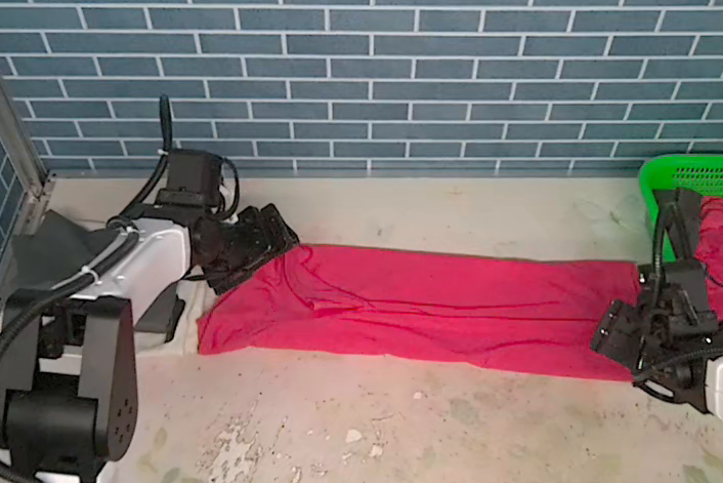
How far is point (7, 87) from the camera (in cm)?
112.3
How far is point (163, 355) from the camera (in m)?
1.002
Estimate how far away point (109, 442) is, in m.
0.563
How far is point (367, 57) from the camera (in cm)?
109.6
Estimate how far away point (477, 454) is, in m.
0.934
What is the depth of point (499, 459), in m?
0.929
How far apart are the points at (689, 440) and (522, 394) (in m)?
0.213
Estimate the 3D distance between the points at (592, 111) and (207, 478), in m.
0.778
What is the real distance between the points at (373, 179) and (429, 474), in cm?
52.3
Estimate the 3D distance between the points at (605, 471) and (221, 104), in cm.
75.3
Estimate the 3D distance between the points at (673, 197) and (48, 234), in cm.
89.9
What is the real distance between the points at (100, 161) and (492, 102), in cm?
65.2
